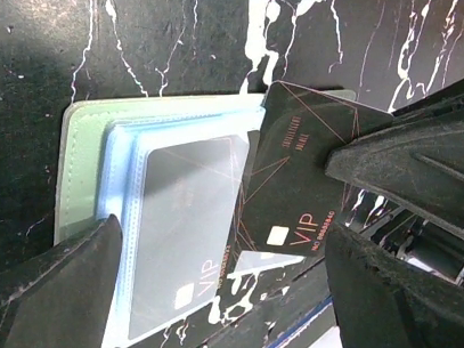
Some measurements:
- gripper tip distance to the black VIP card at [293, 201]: 6.7 cm.
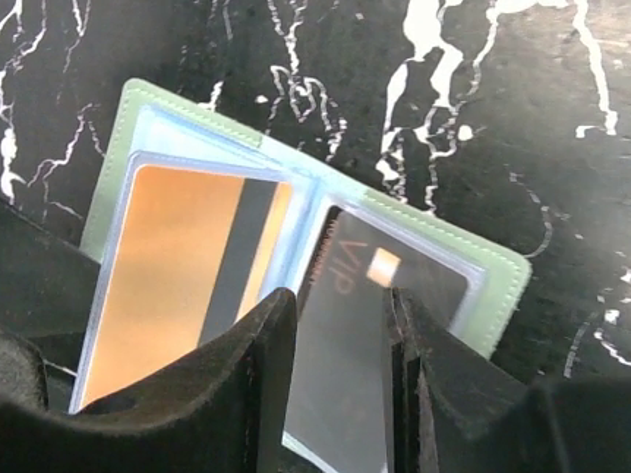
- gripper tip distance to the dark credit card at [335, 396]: 7.2 cm.
